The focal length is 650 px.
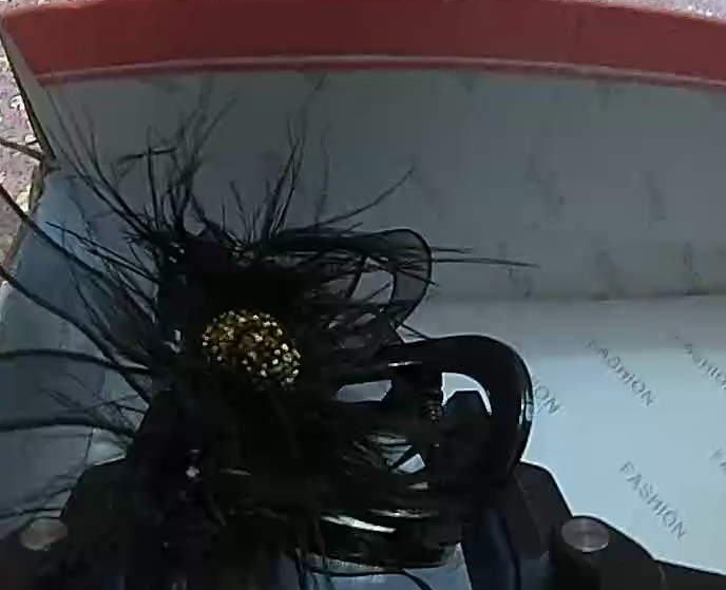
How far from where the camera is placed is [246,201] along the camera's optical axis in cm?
12.3

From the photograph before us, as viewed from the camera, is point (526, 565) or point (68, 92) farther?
point (68, 92)

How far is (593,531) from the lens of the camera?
79 millimetres

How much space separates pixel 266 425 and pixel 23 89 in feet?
0.22

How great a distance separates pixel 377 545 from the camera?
9.2 cm

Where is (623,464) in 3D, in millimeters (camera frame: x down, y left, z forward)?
(40, -61, 139)

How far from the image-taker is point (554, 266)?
0.16 m

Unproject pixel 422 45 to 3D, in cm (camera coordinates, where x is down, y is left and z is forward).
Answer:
(-4.0, -1.0, 9.9)

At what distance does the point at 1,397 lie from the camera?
0.09 m

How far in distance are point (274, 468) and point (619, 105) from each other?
0.09m

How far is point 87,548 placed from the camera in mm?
74

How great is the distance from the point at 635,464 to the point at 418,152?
3.46 inches

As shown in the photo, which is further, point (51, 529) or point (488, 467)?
point (488, 467)

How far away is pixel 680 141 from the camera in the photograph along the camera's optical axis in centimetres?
12.1

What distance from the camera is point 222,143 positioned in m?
0.11

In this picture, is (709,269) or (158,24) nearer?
(158,24)

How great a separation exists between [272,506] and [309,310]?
0.03 metres

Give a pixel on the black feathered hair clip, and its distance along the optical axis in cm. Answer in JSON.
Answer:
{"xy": [259, 415], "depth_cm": 8.9}

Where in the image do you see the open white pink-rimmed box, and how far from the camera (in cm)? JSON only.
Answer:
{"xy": [533, 24], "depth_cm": 9.7}
